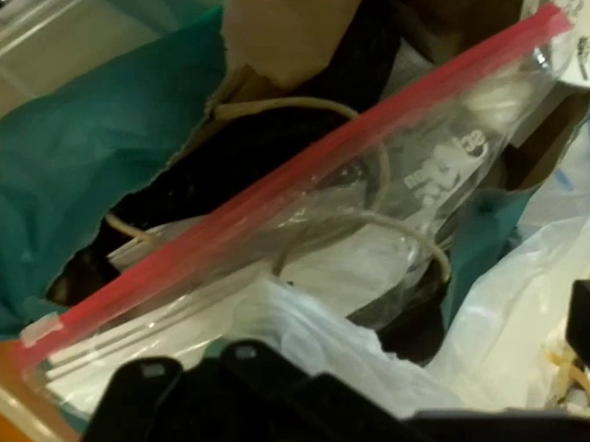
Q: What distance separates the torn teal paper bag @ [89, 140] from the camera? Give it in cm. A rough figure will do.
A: approx. 31 centimetres
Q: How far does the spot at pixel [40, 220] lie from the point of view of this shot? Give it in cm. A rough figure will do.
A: approx. 31 centimetres
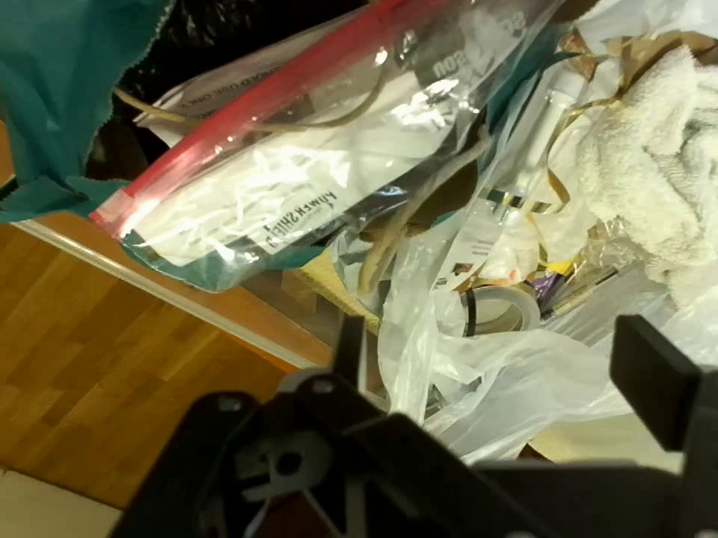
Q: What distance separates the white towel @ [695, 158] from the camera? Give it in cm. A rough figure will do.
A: approx. 32 centimetres
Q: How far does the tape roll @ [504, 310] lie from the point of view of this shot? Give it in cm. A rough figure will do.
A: approx. 41 centimetres
